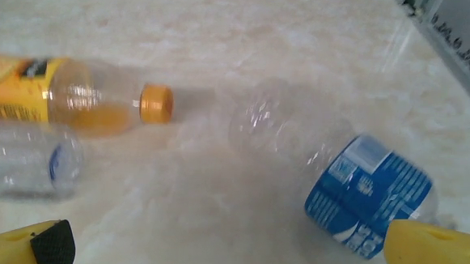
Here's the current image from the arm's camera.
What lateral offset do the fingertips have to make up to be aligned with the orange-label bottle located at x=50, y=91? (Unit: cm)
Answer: left by 12.5
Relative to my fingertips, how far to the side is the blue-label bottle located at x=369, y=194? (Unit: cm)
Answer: right by 7.5
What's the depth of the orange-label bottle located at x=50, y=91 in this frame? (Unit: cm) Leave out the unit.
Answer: 22.4
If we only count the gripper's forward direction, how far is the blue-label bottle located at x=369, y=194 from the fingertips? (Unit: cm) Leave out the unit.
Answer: 6.4
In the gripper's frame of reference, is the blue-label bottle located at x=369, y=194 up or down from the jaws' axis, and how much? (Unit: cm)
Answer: down by 3.8
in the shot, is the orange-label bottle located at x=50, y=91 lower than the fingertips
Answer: no
